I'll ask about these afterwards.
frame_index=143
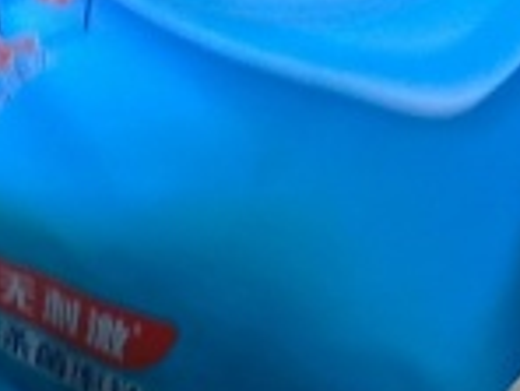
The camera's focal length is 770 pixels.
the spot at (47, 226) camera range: 9.4 cm
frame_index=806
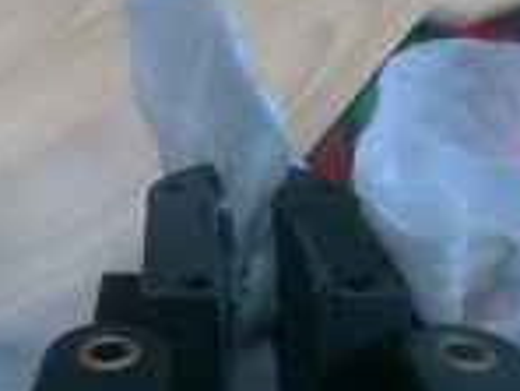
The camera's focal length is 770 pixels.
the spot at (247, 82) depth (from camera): 10.4 cm
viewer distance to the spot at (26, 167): 21.0 cm
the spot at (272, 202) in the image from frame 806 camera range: 10.0 cm
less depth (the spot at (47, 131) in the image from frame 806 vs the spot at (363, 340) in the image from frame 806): the spot at (363, 340) in the image from frame 806
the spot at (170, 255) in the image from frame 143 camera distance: 9.1 cm
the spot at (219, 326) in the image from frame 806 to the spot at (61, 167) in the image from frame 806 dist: 14.9 cm
